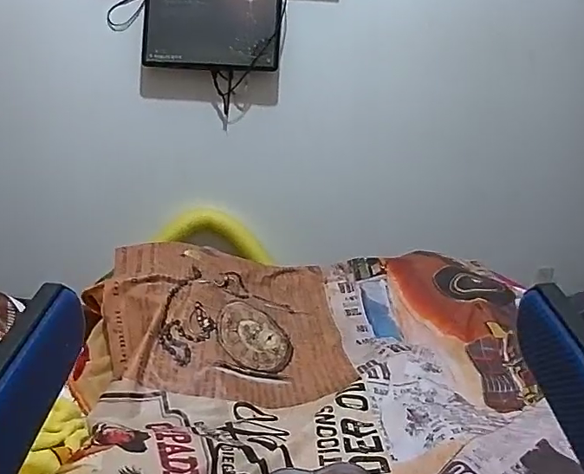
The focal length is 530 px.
Of the pair pixel (361, 430) and the bed located at (473, 457), the one farther out is pixel (361, 430).
Pixel (94, 99) is at a depth of 150.3 cm.
Measured from the camera, pixel (337, 193) is 167.2 cm away.
Looking through the camera, pixel (280, 188) is about 164.6 cm away.
Pixel (114, 374) has a depth from the camera of 69.7 cm.
The photo places pixel (151, 465) at a depth of 47.9 cm.
